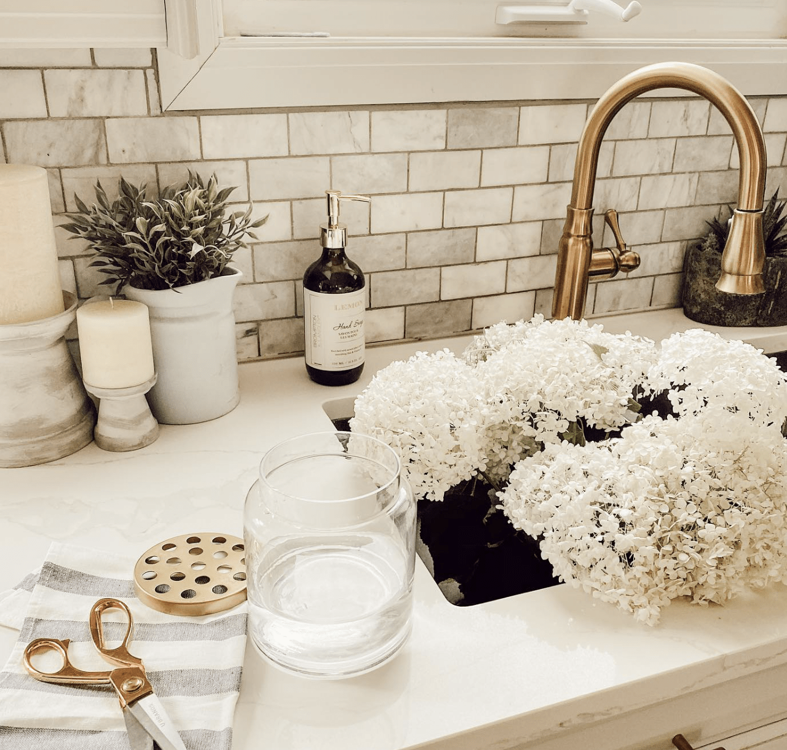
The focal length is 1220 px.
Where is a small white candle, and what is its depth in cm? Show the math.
Location: (115, 343)
Edge pixels: (108, 300), (122, 387)
Span in the image = √((122 − 108)² + (387 − 300)²) = 88 px
Actual span ≈ 8.8 cm
Distance from the camera = focal length × actual span ÷ span in the image = 1220 × 8.8 ÷ 88 = 122.0 cm
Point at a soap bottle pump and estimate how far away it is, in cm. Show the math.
Location: (334, 305)
Edge pixels: (333, 384), (336, 190)
Span in the image = √((336 − 333)² + (384 − 190)²) = 194 px
Actual span ≈ 21.6 cm
Distance from the camera = focal length × actual span ÷ span in the image = 1220 × 21.6 ÷ 194 = 135.8 cm
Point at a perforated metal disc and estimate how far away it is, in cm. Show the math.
Location: (192, 573)
Edge pixels: (134, 583), (245, 566)
Span in the image = √((245 − 134)² + (583 − 566)²) = 112 px
Actual span ≈ 9.5 cm
Distance from the camera = focal length × actual span ÷ span in the image = 1220 × 9.5 ÷ 112 = 103.5 cm
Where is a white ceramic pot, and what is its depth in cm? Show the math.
Location: (193, 350)
Edge pixels: (191, 423), (193, 285)
Span in the image = √((193 − 191)² + (423 − 285)²) = 138 px
Actual span ≈ 14.6 cm
Distance from the camera = focal length × actual span ÷ span in the image = 1220 × 14.6 ÷ 138 = 129.1 cm
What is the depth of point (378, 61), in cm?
134.6
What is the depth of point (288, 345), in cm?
148.3
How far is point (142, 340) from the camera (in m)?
1.227
